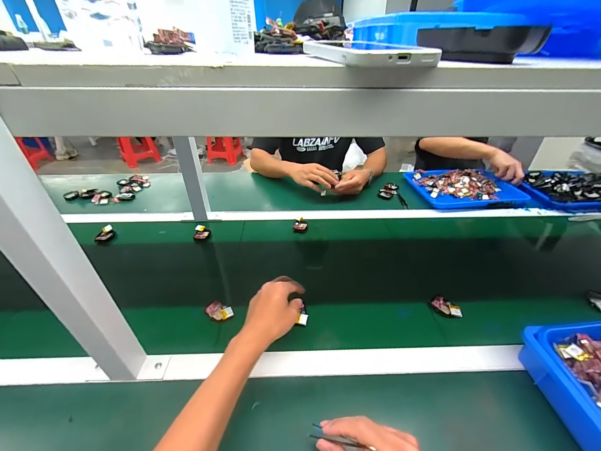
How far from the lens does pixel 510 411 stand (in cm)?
38.0

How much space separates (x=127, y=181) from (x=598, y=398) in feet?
4.014

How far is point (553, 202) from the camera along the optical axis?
2.690 ft

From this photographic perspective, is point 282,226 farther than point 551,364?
Yes

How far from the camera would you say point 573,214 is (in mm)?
803

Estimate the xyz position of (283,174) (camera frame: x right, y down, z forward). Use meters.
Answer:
(-0.058, -0.170, 0.889)

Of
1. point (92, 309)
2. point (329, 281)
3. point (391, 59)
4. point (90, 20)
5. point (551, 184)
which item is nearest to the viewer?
point (391, 59)

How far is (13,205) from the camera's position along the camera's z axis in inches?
9.28

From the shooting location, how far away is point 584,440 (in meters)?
0.332

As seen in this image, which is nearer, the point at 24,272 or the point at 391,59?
the point at 391,59

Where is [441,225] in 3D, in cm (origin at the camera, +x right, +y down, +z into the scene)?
(41.6, 0.1, 78.0)

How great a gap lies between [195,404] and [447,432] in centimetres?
32.8

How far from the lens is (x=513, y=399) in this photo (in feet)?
1.291

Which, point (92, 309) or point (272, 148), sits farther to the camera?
point (272, 148)

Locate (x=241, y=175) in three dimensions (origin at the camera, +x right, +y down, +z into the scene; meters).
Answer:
(-0.236, -0.198, 1.053)

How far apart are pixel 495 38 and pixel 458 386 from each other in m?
0.440

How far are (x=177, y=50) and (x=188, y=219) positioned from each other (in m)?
0.507

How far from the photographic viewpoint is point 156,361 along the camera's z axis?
1.416 ft

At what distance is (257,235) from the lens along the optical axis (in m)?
0.722

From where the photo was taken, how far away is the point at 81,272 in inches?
12.04

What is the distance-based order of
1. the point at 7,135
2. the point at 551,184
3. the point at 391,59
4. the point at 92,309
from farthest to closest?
the point at 551,184, the point at 92,309, the point at 7,135, the point at 391,59

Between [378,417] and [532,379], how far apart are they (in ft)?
0.825

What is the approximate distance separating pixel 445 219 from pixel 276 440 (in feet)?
2.312
